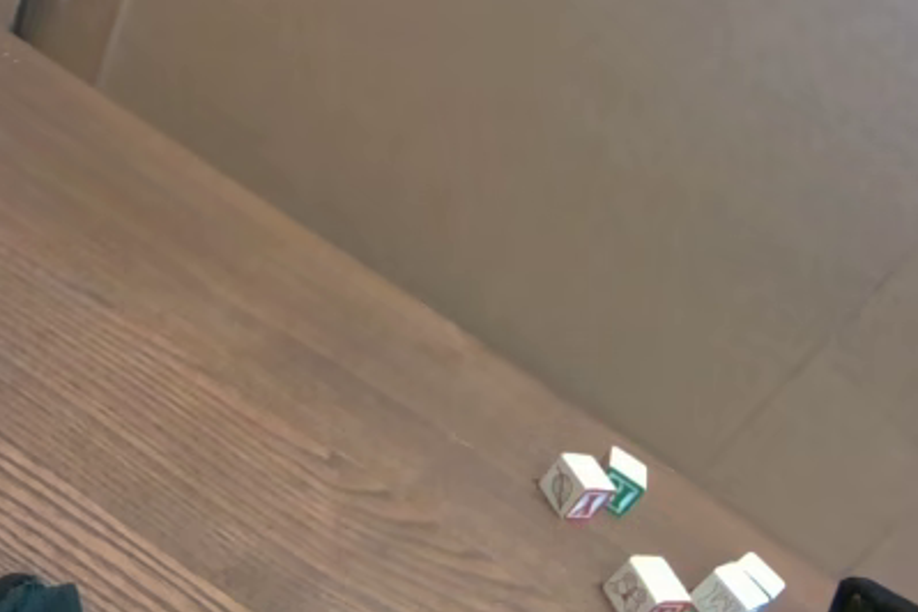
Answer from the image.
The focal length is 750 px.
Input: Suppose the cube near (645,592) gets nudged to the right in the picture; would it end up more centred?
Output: No.
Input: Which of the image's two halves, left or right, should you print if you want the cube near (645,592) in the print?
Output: Right.
